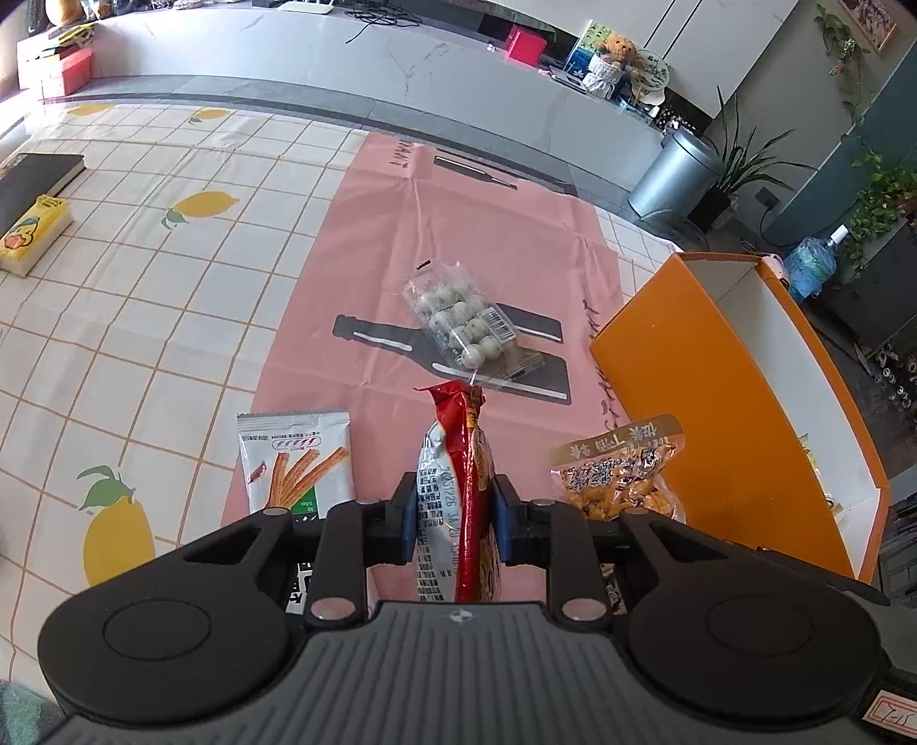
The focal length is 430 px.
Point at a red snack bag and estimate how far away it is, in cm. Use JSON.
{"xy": [457, 547], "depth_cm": 12.1}
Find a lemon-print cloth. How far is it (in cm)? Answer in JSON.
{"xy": [138, 332], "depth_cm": 21.0}
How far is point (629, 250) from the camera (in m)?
0.451
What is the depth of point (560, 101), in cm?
128.1
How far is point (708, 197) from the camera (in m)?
1.578
